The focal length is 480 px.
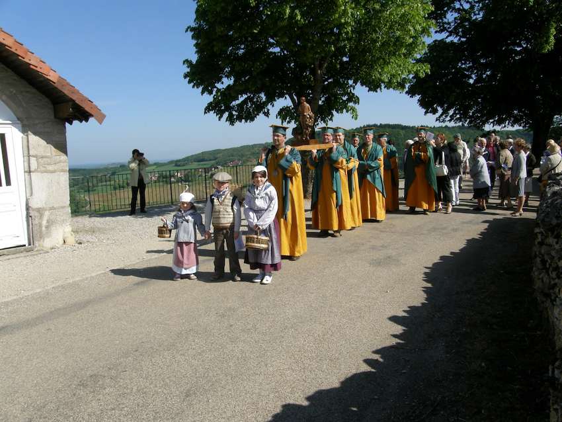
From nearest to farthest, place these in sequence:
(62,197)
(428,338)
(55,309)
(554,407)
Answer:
(554,407), (428,338), (55,309), (62,197)

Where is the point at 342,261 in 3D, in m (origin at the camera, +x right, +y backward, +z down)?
(1.00, -7.82, 0.82)

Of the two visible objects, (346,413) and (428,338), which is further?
(428,338)

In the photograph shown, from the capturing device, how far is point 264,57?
13.6 metres

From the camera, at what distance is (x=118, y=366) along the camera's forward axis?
14.2 ft

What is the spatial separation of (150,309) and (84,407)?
7.01 ft

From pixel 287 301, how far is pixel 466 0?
855 inches

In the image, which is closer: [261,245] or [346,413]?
[346,413]

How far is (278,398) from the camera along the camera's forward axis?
3.72 metres

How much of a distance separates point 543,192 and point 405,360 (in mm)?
5147

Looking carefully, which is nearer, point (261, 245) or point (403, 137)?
point (261, 245)

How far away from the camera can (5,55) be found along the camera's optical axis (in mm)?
8570

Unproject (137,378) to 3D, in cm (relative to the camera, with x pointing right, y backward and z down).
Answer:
(-122, -411, 142)

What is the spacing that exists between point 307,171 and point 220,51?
4.86m

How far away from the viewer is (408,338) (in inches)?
187

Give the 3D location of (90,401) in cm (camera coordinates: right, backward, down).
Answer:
(-148, -376, 149)

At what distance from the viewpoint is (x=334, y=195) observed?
963 cm

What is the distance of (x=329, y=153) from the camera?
370 inches

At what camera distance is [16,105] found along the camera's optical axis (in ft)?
29.6

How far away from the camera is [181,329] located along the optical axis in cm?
514

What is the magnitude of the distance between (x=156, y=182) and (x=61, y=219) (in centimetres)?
730

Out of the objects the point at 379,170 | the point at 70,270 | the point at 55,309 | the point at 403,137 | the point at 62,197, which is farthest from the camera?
the point at 403,137

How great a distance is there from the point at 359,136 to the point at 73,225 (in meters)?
7.81
